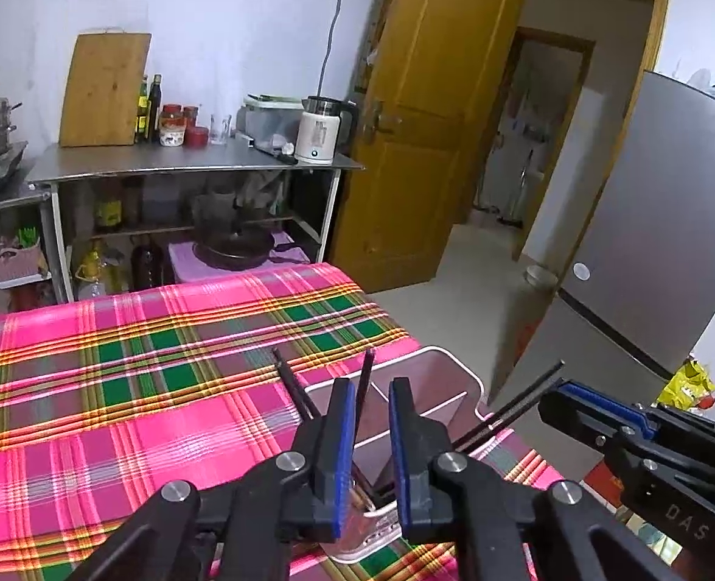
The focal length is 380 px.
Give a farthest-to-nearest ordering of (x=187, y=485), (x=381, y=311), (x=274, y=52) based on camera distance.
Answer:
(x=274, y=52), (x=381, y=311), (x=187, y=485)

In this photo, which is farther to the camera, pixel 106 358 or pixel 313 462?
pixel 106 358

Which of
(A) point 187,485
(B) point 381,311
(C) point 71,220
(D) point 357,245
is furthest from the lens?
(D) point 357,245

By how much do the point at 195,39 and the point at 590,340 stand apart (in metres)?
1.792

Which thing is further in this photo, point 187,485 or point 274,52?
point 274,52

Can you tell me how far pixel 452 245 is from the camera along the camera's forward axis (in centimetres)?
294.7

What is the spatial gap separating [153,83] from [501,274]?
2529 mm

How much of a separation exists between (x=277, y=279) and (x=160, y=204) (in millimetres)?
1001

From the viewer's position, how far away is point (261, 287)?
603mm

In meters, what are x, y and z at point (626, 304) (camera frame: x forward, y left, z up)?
(0.896, -0.790, -0.042)

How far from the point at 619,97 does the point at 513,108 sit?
1.309m

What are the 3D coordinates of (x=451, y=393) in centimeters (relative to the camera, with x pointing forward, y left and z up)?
(32.4, -8.5, -9.4)

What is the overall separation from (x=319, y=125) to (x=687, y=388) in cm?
159.2

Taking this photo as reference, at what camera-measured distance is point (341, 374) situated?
0.469 meters

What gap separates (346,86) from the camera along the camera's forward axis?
5.383 feet

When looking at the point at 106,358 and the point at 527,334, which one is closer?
the point at 106,358

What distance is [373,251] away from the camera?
183.9 centimetres

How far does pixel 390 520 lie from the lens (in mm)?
249

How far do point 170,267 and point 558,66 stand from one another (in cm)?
331.3

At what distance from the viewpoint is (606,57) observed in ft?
6.297

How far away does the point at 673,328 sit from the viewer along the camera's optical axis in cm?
77.3

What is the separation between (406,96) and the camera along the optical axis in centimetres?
143.1

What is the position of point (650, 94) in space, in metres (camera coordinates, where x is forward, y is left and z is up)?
(0.702, -0.817, 0.561)
